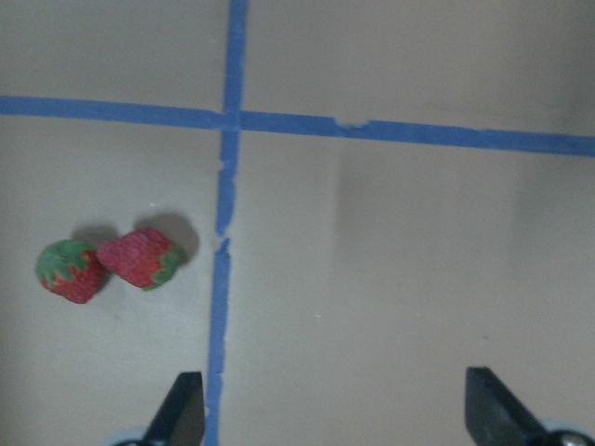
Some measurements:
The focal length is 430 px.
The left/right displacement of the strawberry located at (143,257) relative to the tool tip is nine centimetres to the left.
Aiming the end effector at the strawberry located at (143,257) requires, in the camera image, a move up.
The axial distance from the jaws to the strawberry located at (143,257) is six centimetres.
